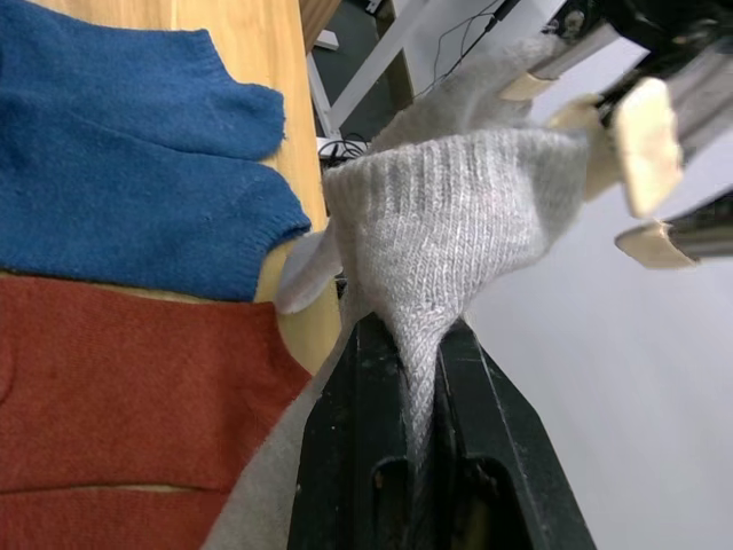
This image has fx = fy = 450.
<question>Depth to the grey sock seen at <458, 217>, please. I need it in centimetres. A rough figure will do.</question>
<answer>around 9 cm</answer>
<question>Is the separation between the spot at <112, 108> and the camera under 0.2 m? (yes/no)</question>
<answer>no</answer>
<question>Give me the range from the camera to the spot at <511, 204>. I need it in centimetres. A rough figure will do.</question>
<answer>around 9 cm</answer>
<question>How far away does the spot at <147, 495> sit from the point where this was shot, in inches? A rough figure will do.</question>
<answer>around 8 in</answer>
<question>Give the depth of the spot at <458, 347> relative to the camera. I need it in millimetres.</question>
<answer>around 72 mm</answer>
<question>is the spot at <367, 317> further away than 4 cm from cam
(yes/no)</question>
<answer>yes</answer>
